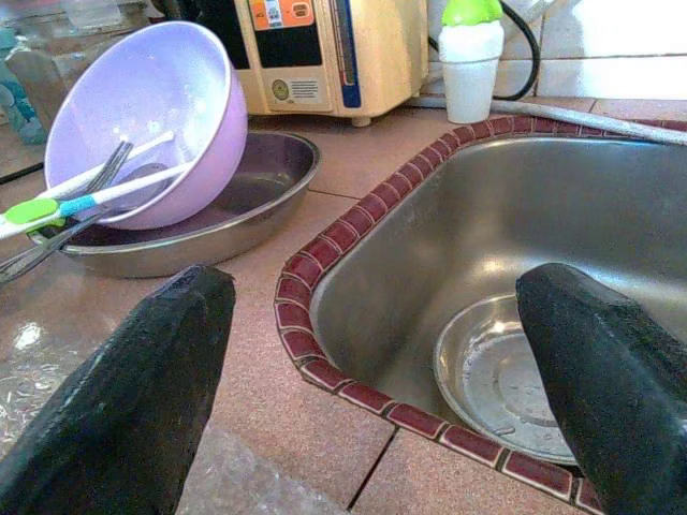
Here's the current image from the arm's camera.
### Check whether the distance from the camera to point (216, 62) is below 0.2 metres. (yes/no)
no

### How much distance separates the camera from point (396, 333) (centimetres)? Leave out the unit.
34.6

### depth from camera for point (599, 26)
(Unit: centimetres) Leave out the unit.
38.7

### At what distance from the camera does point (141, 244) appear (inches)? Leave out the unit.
8.2

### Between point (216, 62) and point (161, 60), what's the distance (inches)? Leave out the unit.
2.0

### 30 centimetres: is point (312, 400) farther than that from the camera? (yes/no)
no

